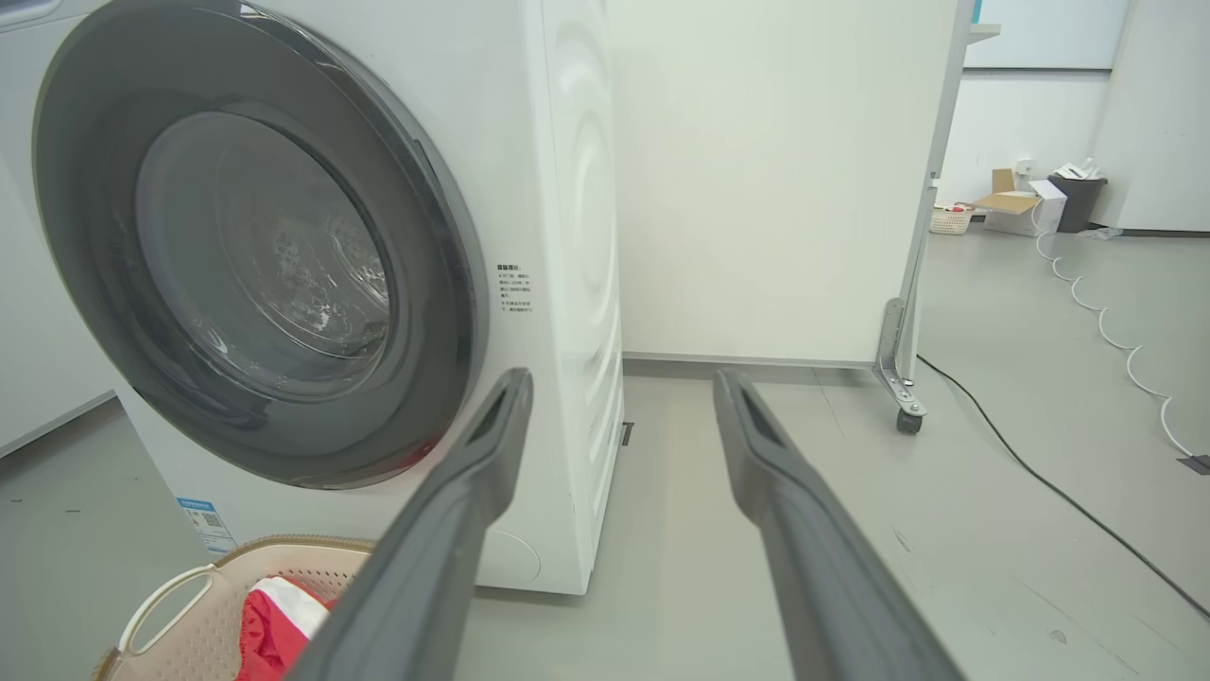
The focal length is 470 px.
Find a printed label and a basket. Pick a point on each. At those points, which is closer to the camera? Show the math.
Printed label: at (514, 280), depth ≈ 41.3 cm
Basket: at (191, 654), depth ≈ 47.3 cm
Compare the depths: 41.3 < 47.3
Answer: printed label
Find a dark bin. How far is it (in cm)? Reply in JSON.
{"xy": [1081, 190], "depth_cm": 237.2}
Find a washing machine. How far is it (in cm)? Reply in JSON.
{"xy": [321, 164], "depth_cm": 36.7}
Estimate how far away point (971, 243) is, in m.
2.300
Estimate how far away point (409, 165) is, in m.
0.343
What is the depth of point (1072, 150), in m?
2.499
